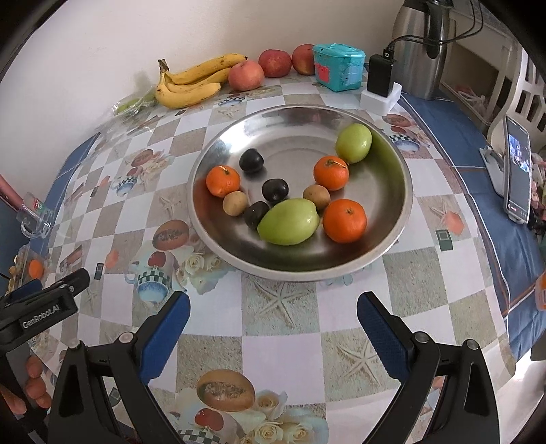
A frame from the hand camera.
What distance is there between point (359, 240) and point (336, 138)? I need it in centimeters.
Close to 14.7 centimeters.
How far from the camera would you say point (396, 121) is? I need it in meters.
The camera is 0.257 meters from point (396, 121).
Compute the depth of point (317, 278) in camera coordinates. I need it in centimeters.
The depth is 14.6 centimeters.
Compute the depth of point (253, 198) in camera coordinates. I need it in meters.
Approximately 0.225 meters.
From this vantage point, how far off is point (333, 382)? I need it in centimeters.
The camera is 13.4 centimeters from point (333, 382).
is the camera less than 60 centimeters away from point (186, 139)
yep
